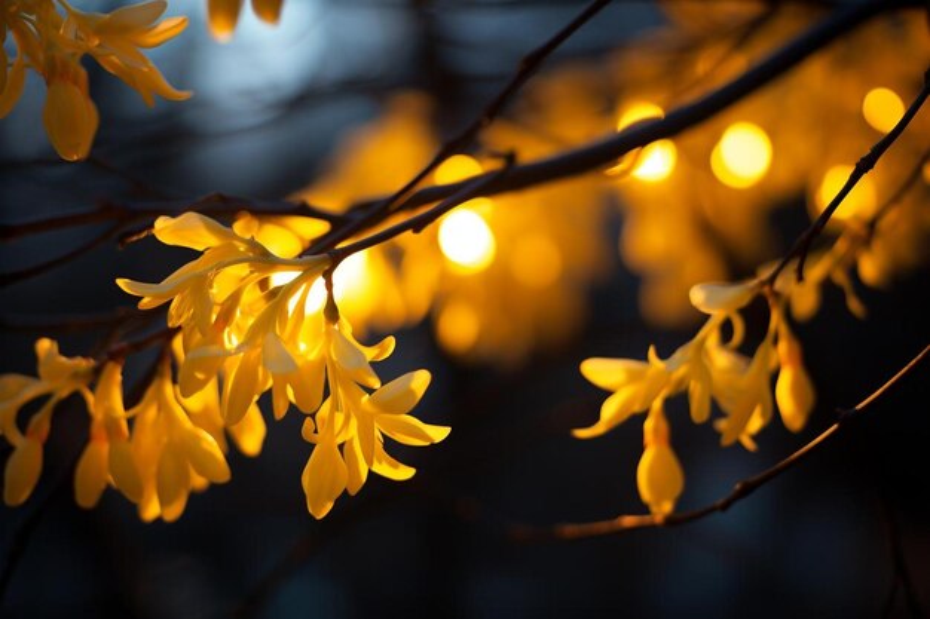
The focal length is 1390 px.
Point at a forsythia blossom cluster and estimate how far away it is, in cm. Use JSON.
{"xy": [707, 385], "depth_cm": 31.1}
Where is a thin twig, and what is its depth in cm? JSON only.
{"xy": [419, 218], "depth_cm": 27.3}
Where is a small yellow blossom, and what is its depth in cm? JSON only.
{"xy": [107, 446], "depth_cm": 29.8}
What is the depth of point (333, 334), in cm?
27.0
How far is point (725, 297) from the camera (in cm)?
30.6
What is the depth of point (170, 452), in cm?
29.6
